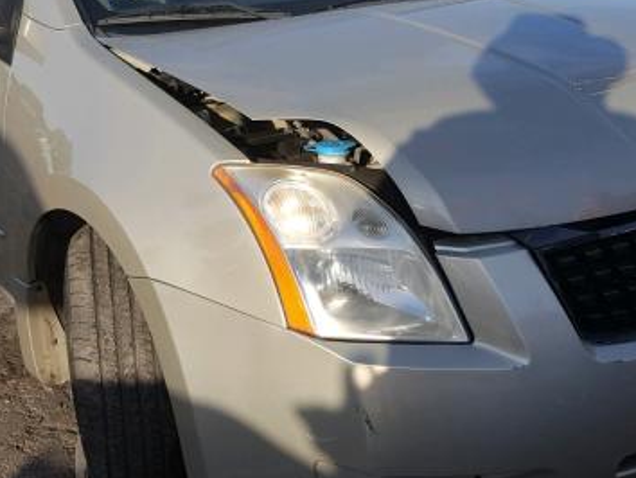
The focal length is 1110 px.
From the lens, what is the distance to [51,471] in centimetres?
301

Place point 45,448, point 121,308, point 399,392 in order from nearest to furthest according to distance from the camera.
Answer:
1. point 399,392
2. point 121,308
3. point 45,448

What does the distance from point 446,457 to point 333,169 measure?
60 cm

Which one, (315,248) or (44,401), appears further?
(44,401)

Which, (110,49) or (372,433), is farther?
(110,49)

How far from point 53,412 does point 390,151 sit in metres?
1.63

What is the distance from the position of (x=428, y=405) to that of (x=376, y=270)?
0.27 meters

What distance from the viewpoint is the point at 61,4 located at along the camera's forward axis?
278 centimetres

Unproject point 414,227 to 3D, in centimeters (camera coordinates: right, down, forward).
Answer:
(19, -2, 215)

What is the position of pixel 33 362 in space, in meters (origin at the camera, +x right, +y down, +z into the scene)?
(-0.76, 0.33, 2.99)

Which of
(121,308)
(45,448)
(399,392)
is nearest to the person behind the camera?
(399,392)

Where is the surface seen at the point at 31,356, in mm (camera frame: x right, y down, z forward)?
(-760, 311, 2991)

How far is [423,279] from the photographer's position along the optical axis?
2115mm

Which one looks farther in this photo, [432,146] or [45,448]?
[45,448]

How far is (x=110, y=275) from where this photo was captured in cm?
251

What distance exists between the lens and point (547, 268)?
2108 mm

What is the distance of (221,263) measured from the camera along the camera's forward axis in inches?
86.0

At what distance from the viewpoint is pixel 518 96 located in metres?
2.35

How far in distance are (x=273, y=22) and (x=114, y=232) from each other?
30.6 inches

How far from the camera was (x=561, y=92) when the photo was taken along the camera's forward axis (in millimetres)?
2356

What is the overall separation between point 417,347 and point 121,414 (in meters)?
0.76

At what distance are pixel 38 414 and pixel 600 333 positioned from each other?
1.83 meters

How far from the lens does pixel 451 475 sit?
82.9 inches
